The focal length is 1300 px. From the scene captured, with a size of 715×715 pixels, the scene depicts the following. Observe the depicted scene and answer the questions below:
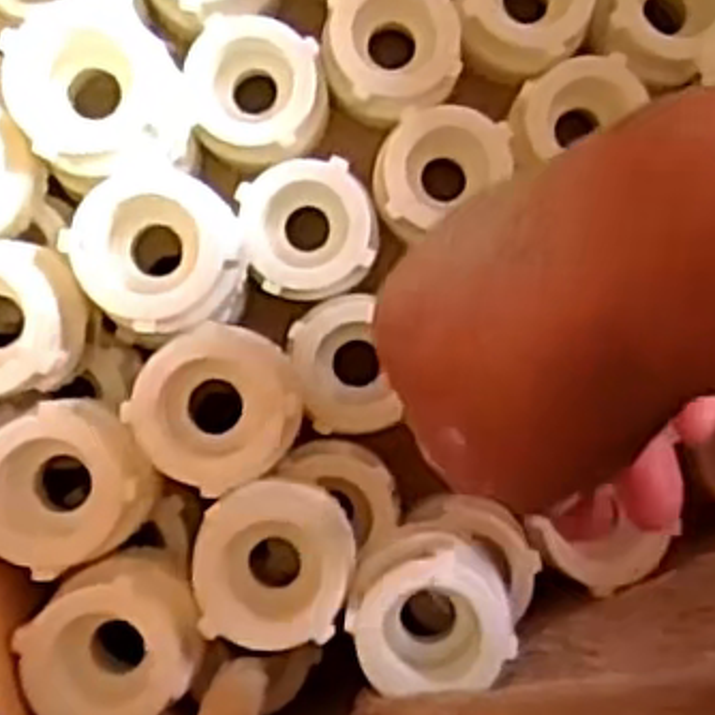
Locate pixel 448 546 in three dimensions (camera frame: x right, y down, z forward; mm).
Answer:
(22, 46, 317)

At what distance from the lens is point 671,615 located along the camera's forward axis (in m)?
0.305

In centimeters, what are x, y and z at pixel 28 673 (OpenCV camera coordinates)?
(-7.5, 7.3, 30.9)

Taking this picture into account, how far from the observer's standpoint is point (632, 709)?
0.233 m

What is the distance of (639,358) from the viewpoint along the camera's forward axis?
18.7cm

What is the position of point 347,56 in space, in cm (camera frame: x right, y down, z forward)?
(-0.3, -8.3, 35.7)

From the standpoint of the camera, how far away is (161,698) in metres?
0.309

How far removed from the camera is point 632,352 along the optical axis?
187mm

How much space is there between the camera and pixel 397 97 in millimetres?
356

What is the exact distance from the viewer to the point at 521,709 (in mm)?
255

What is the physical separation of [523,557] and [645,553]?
0.035 m

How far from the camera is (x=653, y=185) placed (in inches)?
7.22

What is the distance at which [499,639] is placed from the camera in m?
0.307
